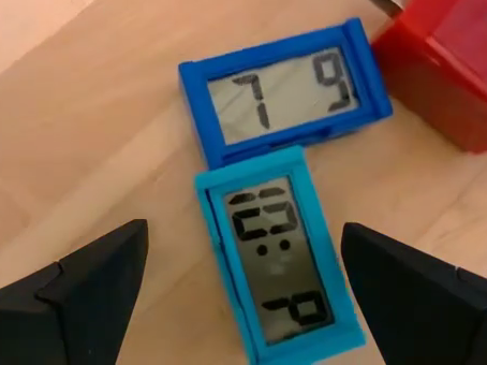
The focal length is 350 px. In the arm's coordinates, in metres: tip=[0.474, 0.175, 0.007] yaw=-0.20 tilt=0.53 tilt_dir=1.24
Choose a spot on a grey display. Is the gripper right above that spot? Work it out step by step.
Grey display: pixel (283, 278)
Going straight down, the gripper lands at: (243, 236)
Offset right in the image ≈ 0.012 m
Offset up in the image ≈ -0.013 m
Image right, in the arm's axes = (cos(yaw), sin(yaw)) = (cos(-0.20), sin(-0.20)) = (0.980, -0.199)
Image up, in the arm's axes = (-sin(yaw), cos(yaw)) = (0.199, 0.980)
Move = offset right × image right + offset up × image up = 0.012 × (0.980, -0.199) + (-0.013) × (0.199, 0.980) = (0.009, -0.015) m
New position = tip + move = (0.474, 0.175) + (0.009, -0.015) = (0.483, 0.160) m
Length of the move = √(0.009² + (-0.015)²) = 0.017 m
Lined up (within 0.02 m)? 0.017 < 0.02, so yes
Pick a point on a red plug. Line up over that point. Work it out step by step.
Red plug: pixel (461, 48)
Going straight down, the gripper lands at: (243, 236)
Offset right in the image ≈ 0.064 m
Offset up in the image ≈ 0.054 m
Image right, in the arm's axes = (cos(yaw), sin(yaw)) = (cos(-0.20), sin(-0.20)) = (0.980, -0.199)
Image up, in the arm's axes = (-sin(yaw), cos(yaw)) = (0.199, 0.980)
Move = offset right × image right + offset up × image up = 0.064 × (0.980, -0.199) + 0.054 × (0.199, 0.980) = (0.073, 0.040) m
New position = tip + move = (0.474, 0.175) + (0.073, 0.040) = (0.547, 0.215) m
Length of the move = √(0.073² + 0.040²) = 0.083 m
Already lined up (within 0.02 m)? 0.083 ≥ 0.02, so no
